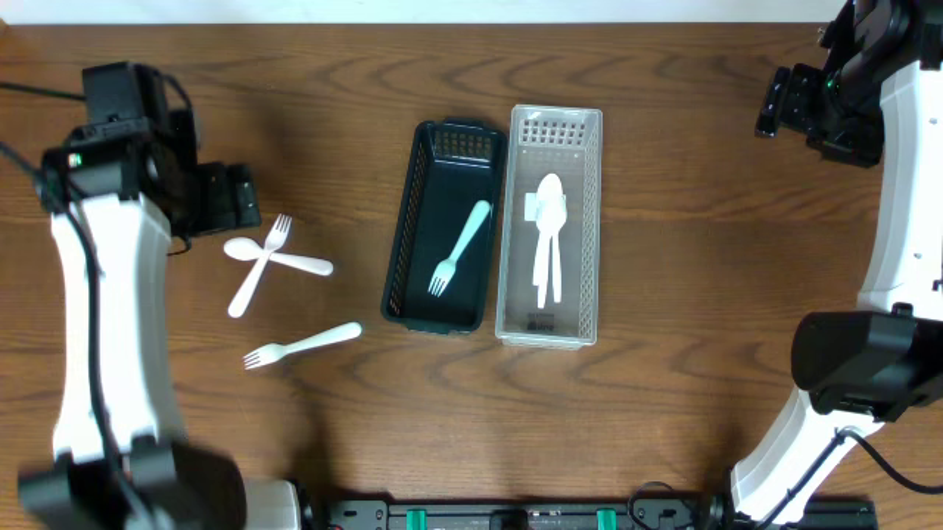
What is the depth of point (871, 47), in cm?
49.7
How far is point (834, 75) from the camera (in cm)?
59.9
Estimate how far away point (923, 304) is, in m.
0.448
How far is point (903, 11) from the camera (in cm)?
47.6
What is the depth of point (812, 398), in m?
0.540
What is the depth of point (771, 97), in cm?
66.8
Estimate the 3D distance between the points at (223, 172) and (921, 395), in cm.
63.1
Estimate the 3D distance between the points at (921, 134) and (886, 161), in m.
0.039
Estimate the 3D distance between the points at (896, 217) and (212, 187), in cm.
58.4
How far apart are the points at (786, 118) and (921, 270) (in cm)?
24.0
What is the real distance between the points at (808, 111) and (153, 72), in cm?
59.5
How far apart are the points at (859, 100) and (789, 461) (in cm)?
31.8
